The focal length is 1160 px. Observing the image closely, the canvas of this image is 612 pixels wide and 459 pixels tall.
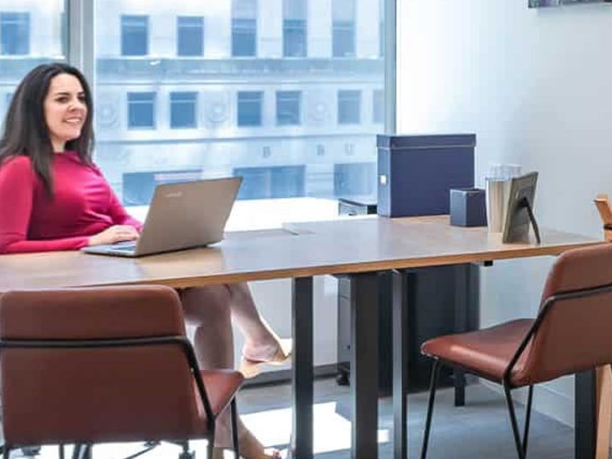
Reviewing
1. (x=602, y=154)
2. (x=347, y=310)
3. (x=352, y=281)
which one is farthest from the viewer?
(x=347, y=310)

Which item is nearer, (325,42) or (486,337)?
(486,337)

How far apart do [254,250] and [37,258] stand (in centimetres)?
61

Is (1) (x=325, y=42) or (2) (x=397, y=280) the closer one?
(2) (x=397, y=280)

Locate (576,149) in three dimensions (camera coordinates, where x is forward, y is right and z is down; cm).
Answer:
(402, 94, -27)

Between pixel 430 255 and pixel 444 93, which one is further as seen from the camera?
pixel 444 93

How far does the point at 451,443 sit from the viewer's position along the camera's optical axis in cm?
400

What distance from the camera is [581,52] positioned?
13.0 feet

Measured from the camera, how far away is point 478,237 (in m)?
3.62

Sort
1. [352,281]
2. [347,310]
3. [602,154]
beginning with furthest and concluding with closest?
[347,310]
[602,154]
[352,281]

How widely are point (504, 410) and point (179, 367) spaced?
2080 mm

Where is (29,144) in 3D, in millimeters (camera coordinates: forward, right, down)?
(3594, -855, -262)

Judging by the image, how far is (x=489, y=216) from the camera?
12.1 feet

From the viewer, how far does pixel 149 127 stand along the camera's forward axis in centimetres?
477

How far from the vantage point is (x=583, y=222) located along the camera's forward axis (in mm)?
4020

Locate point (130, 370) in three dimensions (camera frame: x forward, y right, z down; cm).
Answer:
(258, -39, 31)

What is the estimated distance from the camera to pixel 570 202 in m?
4.08

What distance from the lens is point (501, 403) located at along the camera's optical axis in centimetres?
447

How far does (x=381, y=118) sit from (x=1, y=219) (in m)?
2.31

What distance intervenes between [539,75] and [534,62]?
0.18 ft

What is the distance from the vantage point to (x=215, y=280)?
2.95 meters

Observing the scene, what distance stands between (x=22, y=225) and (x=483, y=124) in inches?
76.0

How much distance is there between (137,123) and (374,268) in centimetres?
187
